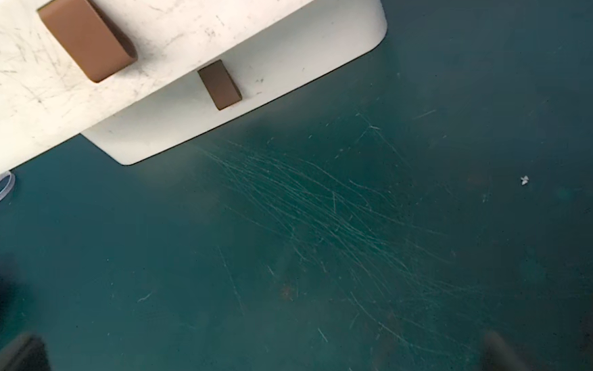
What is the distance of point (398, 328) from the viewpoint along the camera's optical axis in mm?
278

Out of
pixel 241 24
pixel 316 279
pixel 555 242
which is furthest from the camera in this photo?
pixel 316 279

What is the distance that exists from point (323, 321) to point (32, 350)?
219mm

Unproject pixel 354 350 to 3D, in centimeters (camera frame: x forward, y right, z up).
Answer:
(28.1, 3.1, -8.6)

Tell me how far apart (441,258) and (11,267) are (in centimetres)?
37.2

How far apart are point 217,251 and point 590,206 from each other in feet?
0.763

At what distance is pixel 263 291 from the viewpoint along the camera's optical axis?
0.315m

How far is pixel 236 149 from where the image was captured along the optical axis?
37.4 cm

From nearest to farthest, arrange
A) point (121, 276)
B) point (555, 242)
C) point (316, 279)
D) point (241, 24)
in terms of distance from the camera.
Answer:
1. point (241, 24)
2. point (555, 242)
3. point (316, 279)
4. point (121, 276)

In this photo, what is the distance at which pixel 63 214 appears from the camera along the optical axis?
41.6 cm

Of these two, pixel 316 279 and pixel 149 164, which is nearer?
pixel 316 279

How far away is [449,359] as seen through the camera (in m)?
0.263

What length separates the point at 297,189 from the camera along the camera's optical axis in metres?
0.338

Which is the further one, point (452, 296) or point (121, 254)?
point (121, 254)

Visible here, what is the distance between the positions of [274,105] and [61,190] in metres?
0.227

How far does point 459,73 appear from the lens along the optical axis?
0.332 meters

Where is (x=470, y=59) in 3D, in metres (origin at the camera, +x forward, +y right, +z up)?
(0.333, 0.125, 0.087)

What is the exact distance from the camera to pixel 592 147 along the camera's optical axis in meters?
0.281

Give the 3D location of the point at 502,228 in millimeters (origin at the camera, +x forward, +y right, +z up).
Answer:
(280, 117, -21)

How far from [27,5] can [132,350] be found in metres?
0.241

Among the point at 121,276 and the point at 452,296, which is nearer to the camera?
the point at 452,296

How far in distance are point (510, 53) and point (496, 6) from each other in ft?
0.148

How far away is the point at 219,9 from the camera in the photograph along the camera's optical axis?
7.42 inches
